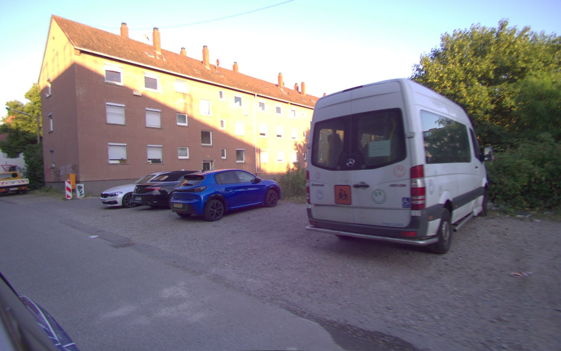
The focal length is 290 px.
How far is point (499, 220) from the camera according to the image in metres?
6.66

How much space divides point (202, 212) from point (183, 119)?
19682 mm

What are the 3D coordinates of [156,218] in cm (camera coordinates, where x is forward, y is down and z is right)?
(954, 140, -392)

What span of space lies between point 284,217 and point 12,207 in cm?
1642

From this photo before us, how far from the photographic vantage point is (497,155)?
6.76m

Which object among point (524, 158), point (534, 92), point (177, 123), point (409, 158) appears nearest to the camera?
point (409, 158)

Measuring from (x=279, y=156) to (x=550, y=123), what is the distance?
2460 centimetres

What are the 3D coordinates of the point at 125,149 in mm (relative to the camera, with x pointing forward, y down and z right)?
(21338, -1747, -11047)

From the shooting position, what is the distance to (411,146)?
12.6 feet

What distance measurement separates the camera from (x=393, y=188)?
154 inches

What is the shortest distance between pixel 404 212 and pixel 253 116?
1120 inches

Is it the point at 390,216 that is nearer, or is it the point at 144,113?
the point at 390,216

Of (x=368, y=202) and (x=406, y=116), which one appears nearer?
(x=406, y=116)

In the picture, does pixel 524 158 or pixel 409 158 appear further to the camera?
pixel 524 158

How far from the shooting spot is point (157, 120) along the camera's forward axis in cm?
2324

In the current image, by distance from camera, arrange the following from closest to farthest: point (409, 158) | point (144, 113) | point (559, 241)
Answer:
point (409, 158), point (559, 241), point (144, 113)

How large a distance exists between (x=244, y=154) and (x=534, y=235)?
26.4 m

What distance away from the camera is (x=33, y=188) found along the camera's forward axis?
27.2 meters

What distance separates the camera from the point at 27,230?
8.44m

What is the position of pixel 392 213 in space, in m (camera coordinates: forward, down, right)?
(3.98, 0.52, 1.59)

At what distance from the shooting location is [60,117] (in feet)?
69.9

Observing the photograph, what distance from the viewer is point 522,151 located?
26.9 ft

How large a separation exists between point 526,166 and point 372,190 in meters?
5.99
